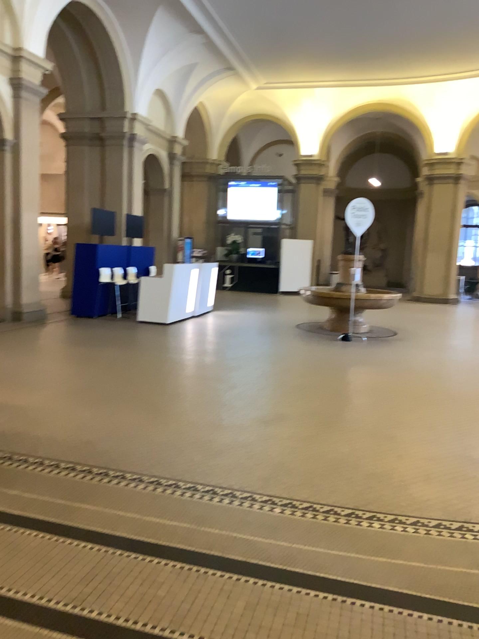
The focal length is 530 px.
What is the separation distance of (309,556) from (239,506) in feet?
2.00

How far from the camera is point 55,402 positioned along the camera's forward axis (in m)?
4.78

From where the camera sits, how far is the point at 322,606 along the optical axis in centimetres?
230

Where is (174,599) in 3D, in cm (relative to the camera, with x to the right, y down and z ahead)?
(-27, 123, 229)

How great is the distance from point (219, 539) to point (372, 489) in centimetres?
118

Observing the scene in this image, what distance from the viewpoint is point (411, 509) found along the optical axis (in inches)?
126

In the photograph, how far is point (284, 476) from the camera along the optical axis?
3605mm

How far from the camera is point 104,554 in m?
2.59

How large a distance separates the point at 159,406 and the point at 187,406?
25 centimetres

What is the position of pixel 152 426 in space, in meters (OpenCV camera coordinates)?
(-0.72, 0.95, 4.41)

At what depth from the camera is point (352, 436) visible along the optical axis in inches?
173

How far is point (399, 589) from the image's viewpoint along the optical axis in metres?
2.44

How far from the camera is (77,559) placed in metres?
2.54

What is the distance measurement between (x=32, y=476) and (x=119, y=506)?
71 centimetres

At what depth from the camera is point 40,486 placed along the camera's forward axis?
129 inches

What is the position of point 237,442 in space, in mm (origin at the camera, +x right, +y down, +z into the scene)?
(-12, 1019, 4191)
